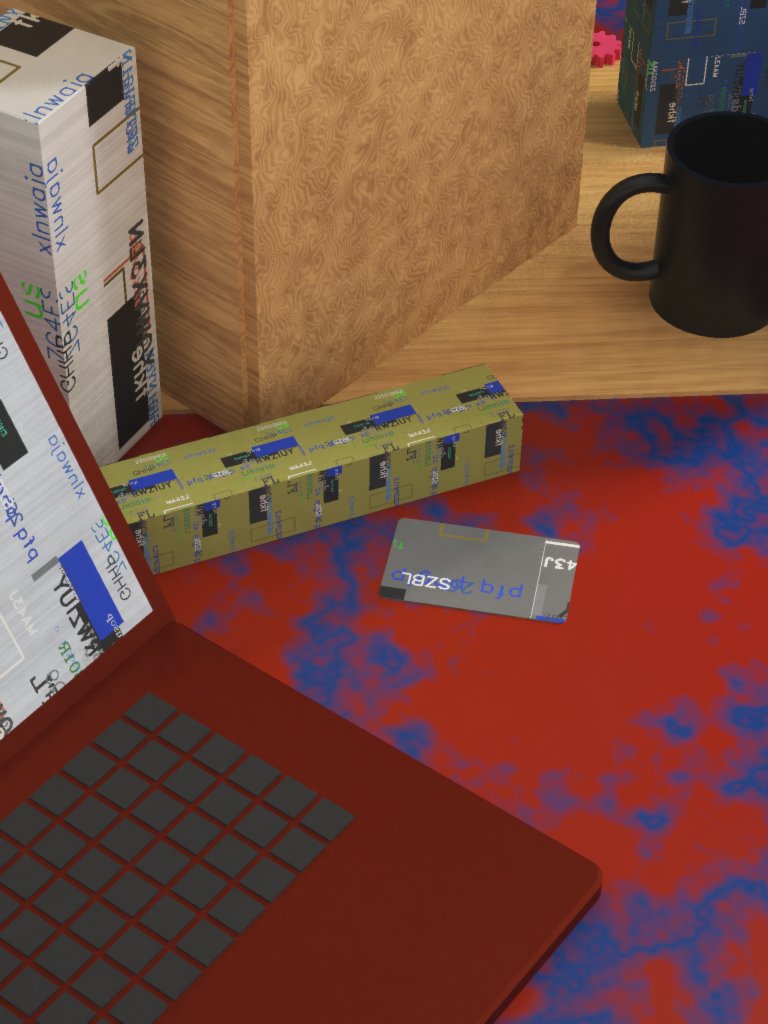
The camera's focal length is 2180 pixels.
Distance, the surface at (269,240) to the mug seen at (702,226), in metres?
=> 0.234m
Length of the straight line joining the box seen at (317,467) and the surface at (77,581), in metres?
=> 0.134m
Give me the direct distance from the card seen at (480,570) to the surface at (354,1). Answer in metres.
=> 0.261m
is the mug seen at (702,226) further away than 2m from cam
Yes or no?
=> No
